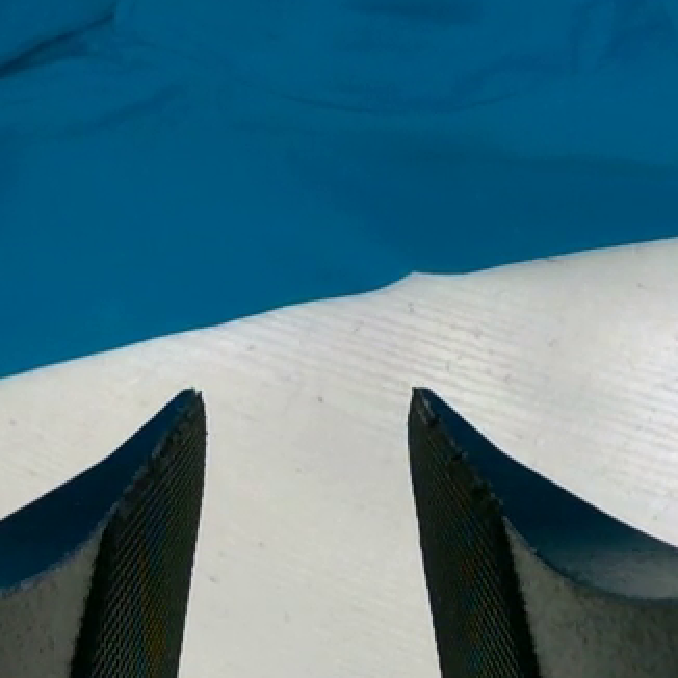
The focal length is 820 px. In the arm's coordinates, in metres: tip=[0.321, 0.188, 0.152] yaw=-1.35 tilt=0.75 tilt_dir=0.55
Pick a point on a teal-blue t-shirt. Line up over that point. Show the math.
Teal-blue t-shirt: at (140, 61)
Spot straight below the gripper: (430, 279)
Error right in the picture ≈ -0.099 m
Error up in the picture ≈ 0.074 m
Picture right, in the arm's axes = (cos(yaw), sin(yaw)) = (cos(-1.35), sin(-1.35)) = (0.219, -0.976)
Picture up, in the arm's axes = (-sin(yaw), cos(yaw)) = (0.976, 0.219)
Move = error right * picture right + error up * picture up = -0.099 * (0.219, -0.976) + 0.074 * (0.976, 0.219) = (0.051, 0.113) m
Goal = tip + move = (0.321, 0.188) + (0.051, 0.113) = (0.372, 0.301) m
Distance to move = sqrt(0.051^2 + 0.113^2) = 0.124 m
Already lined up (within 0.02 m)? 0.124 >= 0.02, so no
